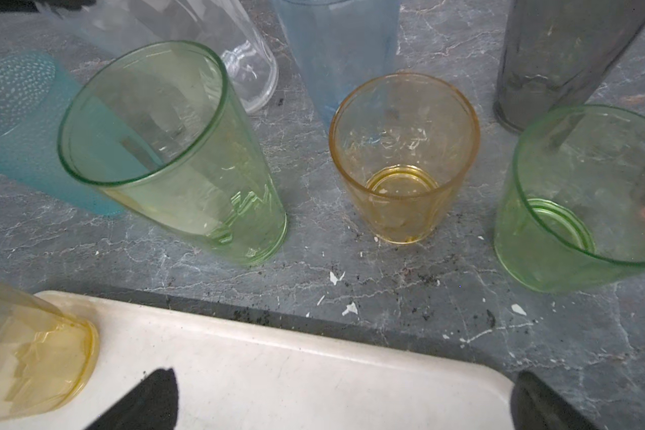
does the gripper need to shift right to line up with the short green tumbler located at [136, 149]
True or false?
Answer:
false
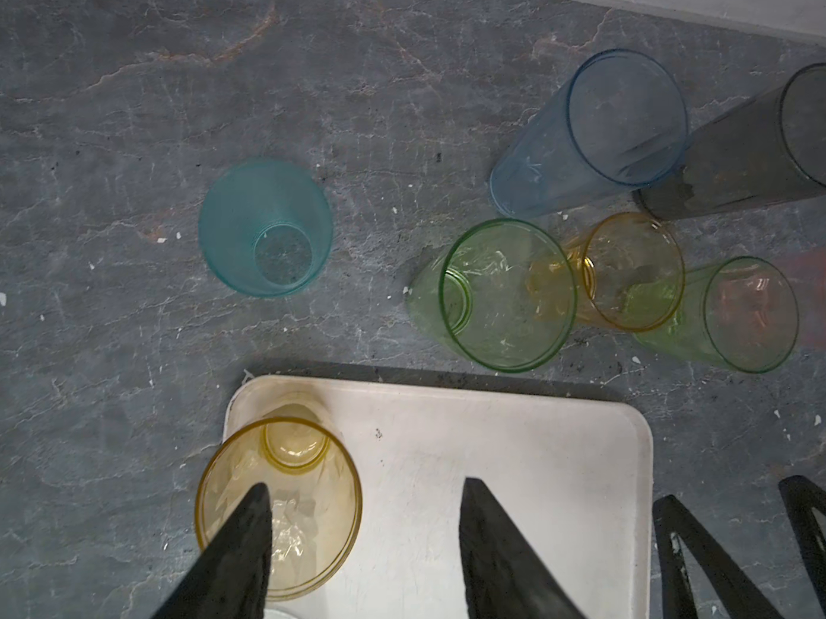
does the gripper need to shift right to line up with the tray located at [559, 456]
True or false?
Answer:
true
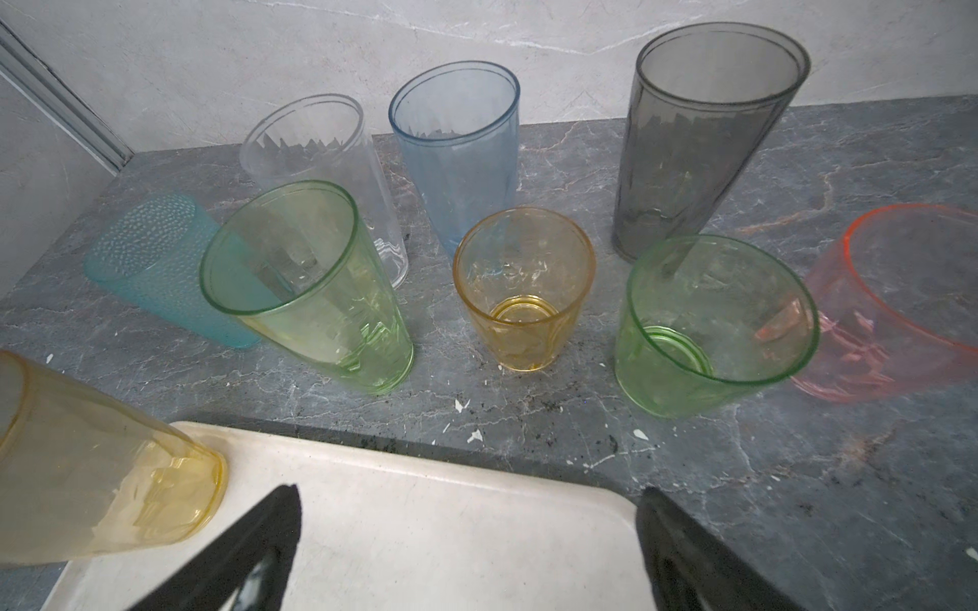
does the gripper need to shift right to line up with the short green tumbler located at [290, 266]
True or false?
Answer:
false
